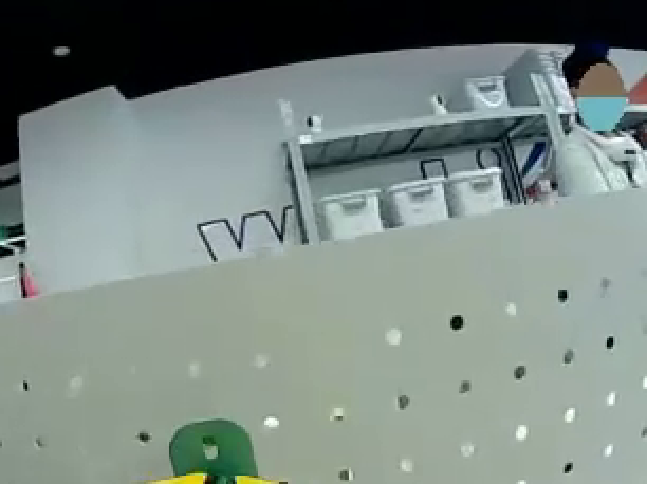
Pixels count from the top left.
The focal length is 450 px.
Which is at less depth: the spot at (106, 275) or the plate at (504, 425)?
plate at (504, 425)
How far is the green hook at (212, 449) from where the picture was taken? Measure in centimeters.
12
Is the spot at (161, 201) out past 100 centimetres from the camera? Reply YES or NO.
YES.
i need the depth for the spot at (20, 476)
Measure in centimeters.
15
